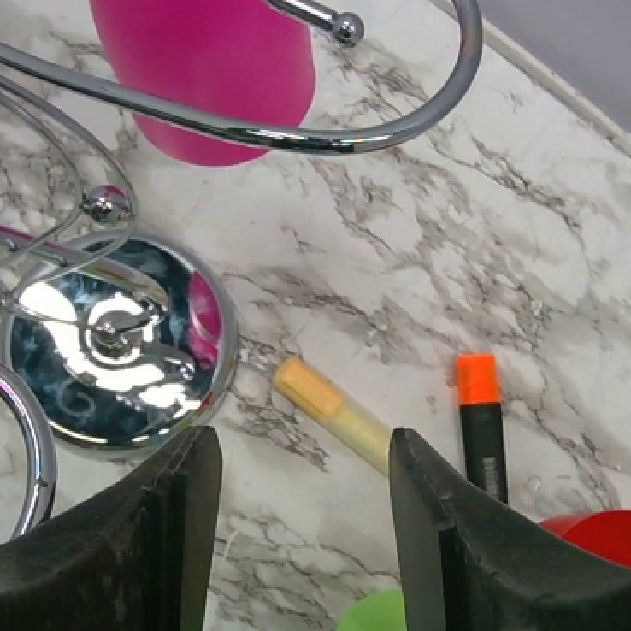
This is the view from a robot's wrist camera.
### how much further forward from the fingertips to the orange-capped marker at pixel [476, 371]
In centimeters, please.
approximately 19.3 cm

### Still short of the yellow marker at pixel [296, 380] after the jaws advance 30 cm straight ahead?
no

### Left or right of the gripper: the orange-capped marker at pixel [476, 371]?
right

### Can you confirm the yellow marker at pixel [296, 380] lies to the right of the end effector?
no

